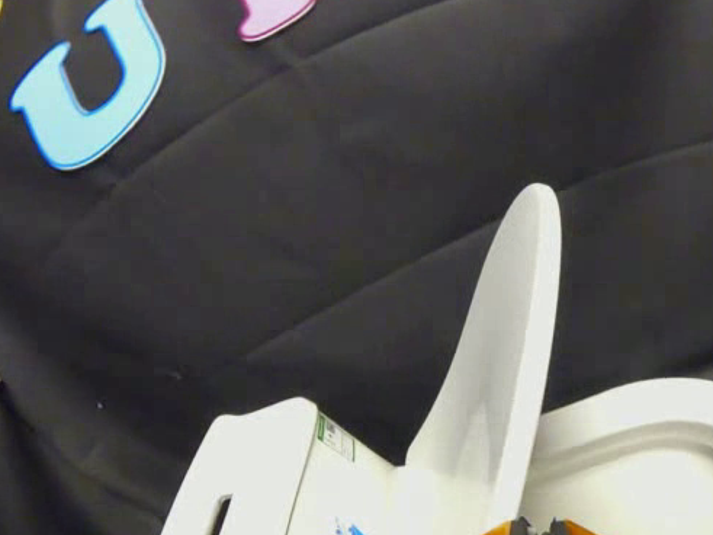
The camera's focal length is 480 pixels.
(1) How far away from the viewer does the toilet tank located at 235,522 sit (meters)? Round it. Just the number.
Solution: 0.42
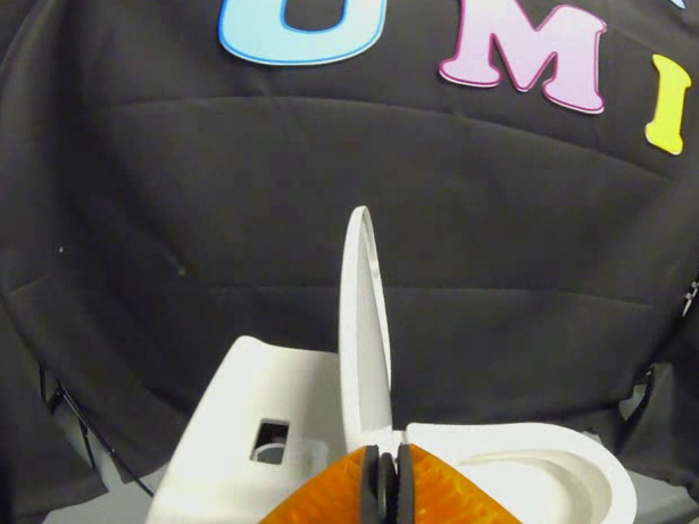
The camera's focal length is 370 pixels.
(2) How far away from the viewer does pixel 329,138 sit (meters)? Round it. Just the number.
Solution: 0.61
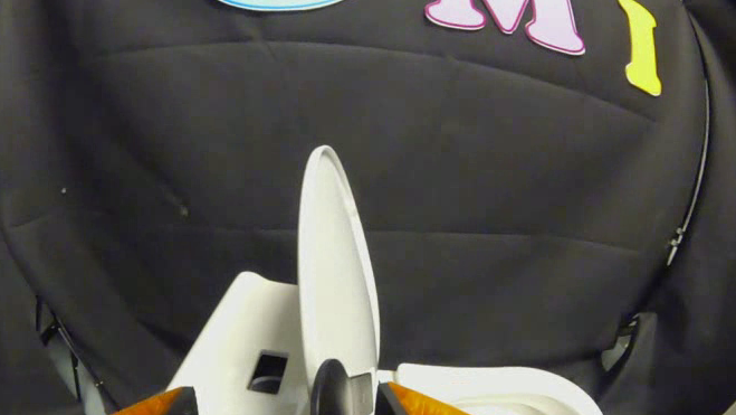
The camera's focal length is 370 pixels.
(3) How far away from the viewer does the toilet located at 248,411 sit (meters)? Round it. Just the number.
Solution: 0.28
